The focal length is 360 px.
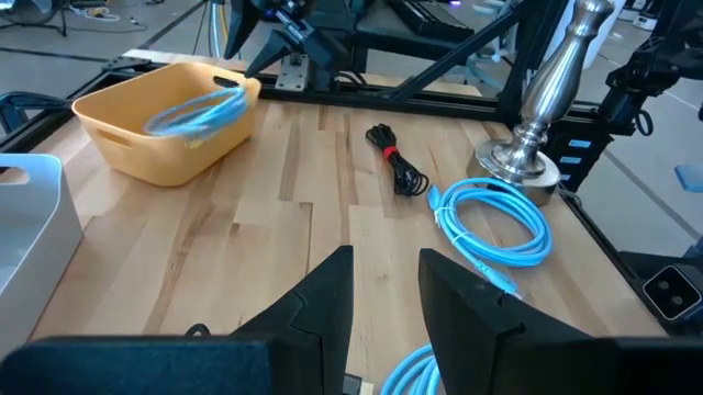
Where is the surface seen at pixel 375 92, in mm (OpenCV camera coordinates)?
(37, -193, 635)

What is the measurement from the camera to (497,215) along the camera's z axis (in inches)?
17.72

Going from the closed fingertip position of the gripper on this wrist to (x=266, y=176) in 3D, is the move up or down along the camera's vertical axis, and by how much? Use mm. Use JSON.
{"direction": "up", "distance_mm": 51}

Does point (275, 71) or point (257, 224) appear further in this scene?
point (275, 71)

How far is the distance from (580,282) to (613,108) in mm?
230

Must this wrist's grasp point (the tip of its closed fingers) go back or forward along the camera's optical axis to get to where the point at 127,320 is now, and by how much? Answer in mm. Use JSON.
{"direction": "forward", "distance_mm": 181}

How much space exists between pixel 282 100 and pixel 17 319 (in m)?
0.470

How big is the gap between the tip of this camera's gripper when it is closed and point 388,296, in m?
0.241

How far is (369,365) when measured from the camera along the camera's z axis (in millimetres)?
285

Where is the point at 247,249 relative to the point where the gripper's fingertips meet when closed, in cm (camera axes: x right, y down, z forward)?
(-11.9, 3.1, 25.4)

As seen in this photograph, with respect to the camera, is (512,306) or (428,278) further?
(428,278)

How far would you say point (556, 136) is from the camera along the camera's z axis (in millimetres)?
467

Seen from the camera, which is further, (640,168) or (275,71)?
(640,168)

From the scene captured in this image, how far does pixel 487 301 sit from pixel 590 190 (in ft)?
3.154

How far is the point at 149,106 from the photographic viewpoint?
0.486m

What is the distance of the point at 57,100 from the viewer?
1.596 feet

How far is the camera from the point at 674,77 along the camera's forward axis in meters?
0.390

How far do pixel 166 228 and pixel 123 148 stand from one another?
102mm

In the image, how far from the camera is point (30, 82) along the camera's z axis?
2.126 m

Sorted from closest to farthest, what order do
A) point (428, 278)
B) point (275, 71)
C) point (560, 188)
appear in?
point (428, 278) < point (560, 188) < point (275, 71)

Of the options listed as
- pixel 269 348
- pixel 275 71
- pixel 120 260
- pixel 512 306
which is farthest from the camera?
pixel 275 71

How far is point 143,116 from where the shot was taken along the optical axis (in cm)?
47.8

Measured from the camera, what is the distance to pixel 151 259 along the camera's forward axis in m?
0.340

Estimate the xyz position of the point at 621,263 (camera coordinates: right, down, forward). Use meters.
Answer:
(0.296, 0.070, 0.390)

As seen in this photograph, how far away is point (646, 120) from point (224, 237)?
554mm

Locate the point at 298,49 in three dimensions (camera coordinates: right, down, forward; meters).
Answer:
(-0.062, -0.167, 0.393)

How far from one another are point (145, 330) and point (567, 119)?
1.698 feet
